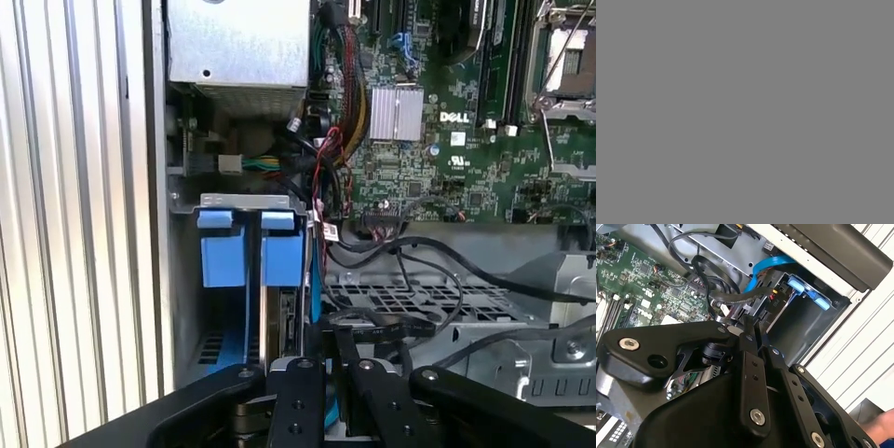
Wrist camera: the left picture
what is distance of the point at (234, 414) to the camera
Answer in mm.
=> 94 millimeters
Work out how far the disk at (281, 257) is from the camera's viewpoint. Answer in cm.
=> 19.0 centimeters
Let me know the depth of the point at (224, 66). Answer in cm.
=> 16.4 centimeters
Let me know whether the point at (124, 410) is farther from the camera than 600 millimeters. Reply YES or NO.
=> NO
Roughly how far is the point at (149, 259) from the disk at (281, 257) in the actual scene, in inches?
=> 7.9 inches
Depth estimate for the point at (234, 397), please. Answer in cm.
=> 9.3 centimeters
